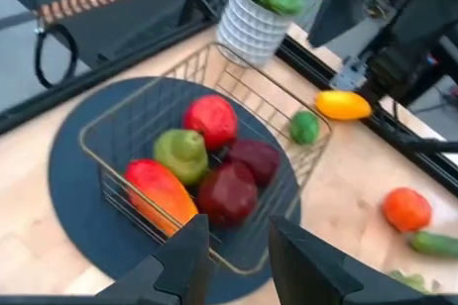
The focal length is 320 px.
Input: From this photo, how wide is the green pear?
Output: The green pear: about 7.6 centimetres.
